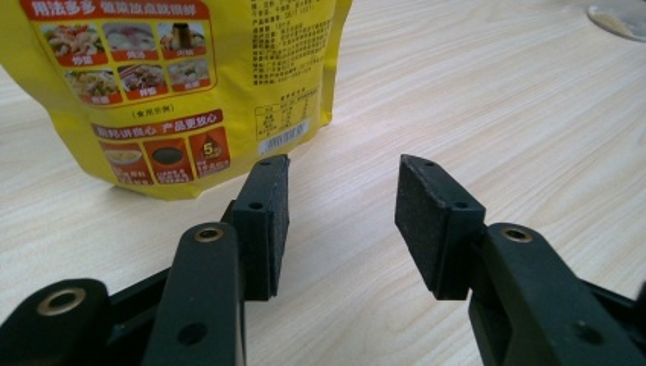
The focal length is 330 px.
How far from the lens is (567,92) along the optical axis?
27.9 centimetres

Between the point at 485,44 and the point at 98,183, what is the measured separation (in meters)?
0.33

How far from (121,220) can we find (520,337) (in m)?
0.17

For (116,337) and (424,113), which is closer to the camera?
(116,337)

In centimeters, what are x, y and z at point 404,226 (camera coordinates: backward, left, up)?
(-10.7, -2.6, -1.4)

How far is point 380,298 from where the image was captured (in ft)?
0.49

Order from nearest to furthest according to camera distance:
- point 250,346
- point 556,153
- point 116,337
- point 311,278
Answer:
point 116,337, point 250,346, point 311,278, point 556,153

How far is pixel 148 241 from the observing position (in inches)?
6.01

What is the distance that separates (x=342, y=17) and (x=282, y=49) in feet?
0.13

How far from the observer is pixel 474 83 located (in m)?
0.27

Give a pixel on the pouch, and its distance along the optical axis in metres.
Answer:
(179, 84), 0.127 metres

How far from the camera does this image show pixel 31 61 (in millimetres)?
107

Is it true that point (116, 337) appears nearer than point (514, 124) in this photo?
Yes

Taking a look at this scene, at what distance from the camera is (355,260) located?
0.528ft

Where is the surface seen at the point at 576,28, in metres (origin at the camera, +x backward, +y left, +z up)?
(-0.361, -0.279, 0.171)

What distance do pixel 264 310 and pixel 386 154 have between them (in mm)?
116

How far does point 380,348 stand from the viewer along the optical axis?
0.14m

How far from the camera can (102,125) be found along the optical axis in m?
0.13
